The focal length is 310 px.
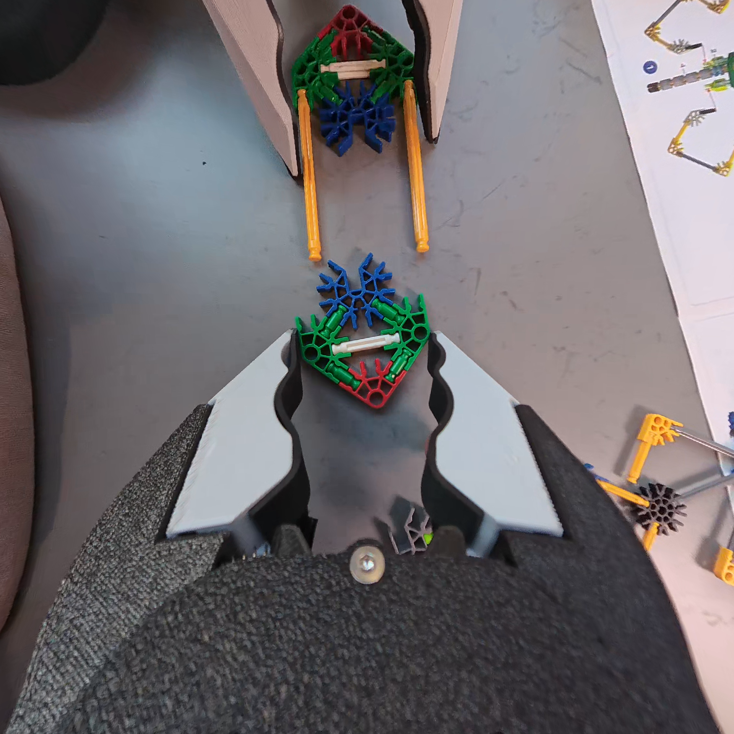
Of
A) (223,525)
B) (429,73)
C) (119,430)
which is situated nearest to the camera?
(223,525)

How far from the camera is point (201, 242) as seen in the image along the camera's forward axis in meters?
0.16

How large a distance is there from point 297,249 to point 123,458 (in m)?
0.13

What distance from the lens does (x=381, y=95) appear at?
15.5 centimetres

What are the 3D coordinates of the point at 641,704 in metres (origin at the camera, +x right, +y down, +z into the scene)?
(0.034, 0.042, 0.039)

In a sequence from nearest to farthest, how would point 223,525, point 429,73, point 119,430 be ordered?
point 223,525 < point 429,73 < point 119,430

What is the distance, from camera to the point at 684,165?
0.16 metres

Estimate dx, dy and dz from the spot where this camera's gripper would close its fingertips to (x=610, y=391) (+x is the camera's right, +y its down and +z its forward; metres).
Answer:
(0.120, 0.027, -0.001)

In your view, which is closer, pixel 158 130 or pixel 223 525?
pixel 223 525

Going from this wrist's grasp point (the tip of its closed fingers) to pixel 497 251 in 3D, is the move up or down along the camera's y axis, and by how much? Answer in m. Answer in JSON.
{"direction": "up", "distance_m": 0.044}

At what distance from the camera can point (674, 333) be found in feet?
0.50

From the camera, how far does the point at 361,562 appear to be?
0.175 feet

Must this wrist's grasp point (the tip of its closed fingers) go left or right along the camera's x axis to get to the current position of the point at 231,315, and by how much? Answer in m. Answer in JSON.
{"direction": "left", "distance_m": 0.068}

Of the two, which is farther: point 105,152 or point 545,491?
point 105,152

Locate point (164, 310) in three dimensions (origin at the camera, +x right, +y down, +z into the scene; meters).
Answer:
(-0.102, -0.028, 0.155)

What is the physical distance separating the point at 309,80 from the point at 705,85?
20.2 cm

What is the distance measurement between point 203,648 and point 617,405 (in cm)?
18.3

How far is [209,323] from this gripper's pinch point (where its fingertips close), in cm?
7.9

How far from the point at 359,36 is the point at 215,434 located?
20.1 centimetres

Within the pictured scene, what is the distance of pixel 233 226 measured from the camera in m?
0.16

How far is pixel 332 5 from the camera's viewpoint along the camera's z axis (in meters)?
0.16

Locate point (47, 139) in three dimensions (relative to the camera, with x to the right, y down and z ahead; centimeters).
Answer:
(-16.5, -11.7, 15.9)

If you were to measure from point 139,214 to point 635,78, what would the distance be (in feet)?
0.87

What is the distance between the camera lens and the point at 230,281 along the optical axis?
0.510 feet

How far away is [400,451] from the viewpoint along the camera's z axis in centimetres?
15.1
